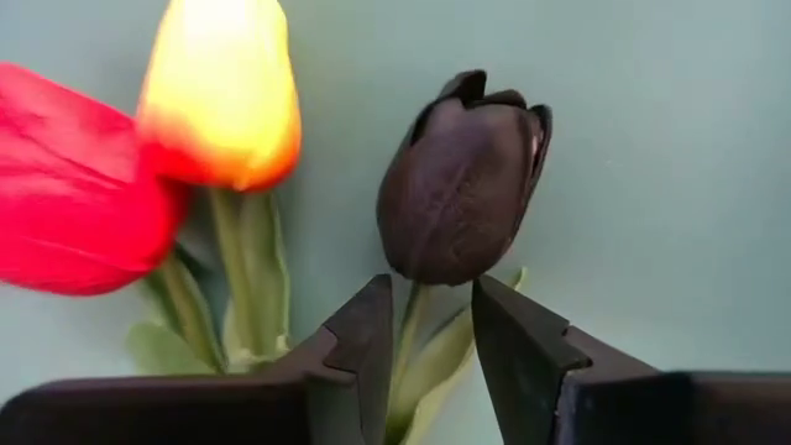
Operator: how much left or right till im lined up with the stem at pixel (412, 324)
Robot: Left: 0.8 cm
